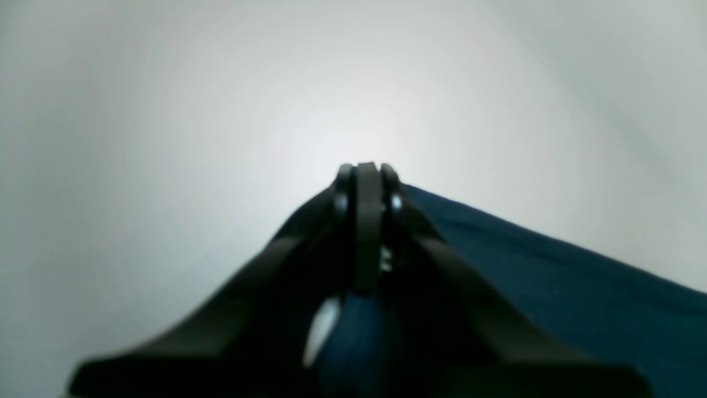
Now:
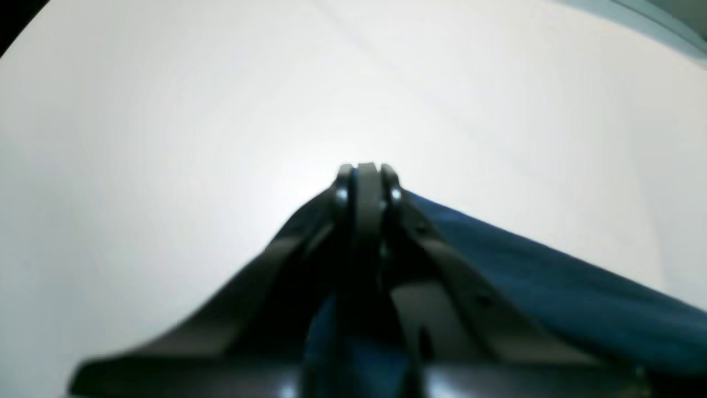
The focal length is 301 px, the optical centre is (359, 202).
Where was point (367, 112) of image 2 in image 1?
[466, 94]
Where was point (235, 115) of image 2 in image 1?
[223, 82]
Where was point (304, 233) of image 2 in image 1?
on the gripper
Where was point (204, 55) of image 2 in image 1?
out of view
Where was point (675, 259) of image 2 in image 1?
out of view
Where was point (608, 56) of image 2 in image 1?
out of view
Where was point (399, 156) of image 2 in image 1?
[517, 195]
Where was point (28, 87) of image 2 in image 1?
out of view
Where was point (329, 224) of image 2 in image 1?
on the gripper
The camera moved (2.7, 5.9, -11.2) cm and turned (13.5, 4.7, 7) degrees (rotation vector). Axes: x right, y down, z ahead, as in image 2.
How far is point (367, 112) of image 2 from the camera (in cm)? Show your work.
Match in image 1: (466, 94)
Lens distortion: small
With the camera's turn undone = (466, 94) rotated by (-13.5, -4.7, -7) degrees = (425, 161)
Disparity in x = 425 - 367 = 58 px
Pixels from centre = 425 - 359 = 66 px
Depth = (focal length × move right - pixels from centre × move ahead) / disparity = (301 × 2.7 - 66 × (-11.2)) / 58 = (812.7 - (-739.2)) / 58 = 1551.9 / 58 = 26.8 cm
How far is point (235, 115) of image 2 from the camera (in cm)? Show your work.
Match in image 1: (223, 82)
Lens distortion: small
With the camera's turn undone = (223, 82) rotated by (-13.5, -4.7, -7) degrees = (192, 173)
Disparity in y = 173 - 115 = 58 px
Pixels from centre = 173 - 202 = -29 px
Depth = (focal length × move down - pixels from centre × move ahead) / disparity = (301 × 5.9 - (-29) × (-11.2)) / 58 = (1775.9 - 324.8) / 58 = 1451.1 / 58 = 25.0 cm
